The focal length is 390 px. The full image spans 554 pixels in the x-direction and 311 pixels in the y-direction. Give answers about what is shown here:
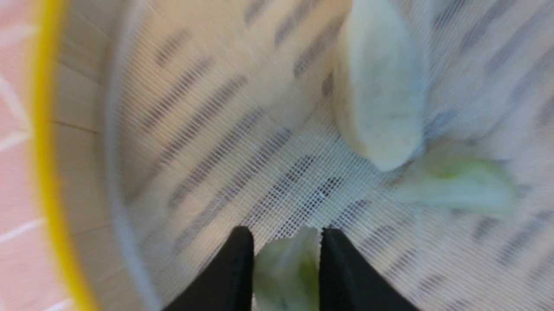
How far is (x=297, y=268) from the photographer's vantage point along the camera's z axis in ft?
0.363

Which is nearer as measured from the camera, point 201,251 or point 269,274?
point 269,274

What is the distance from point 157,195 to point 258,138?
0.045 m

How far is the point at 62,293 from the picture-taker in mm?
180

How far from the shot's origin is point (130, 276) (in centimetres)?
14.6

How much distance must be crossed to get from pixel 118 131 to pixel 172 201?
33 millimetres

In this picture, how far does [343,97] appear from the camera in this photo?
0.477 feet

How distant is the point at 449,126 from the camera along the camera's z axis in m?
0.153

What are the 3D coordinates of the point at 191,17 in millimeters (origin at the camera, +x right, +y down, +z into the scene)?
(-34, -56, 151)

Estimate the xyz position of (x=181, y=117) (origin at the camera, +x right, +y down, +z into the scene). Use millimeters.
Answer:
(-38, -17, 153)

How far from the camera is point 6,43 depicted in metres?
0.179

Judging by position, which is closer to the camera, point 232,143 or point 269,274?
point 269,274

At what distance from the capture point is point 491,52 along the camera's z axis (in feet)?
0.505

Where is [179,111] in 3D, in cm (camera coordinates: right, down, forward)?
(-3.8, -1.9, 15.3)

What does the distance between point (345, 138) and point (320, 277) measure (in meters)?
0.060

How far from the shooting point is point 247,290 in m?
0.100

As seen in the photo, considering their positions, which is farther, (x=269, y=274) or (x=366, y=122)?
(x=366, y=122)

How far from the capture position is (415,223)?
155mm

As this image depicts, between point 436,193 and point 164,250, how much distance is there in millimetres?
106

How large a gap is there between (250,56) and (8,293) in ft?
0.510

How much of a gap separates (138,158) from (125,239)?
0.102ft
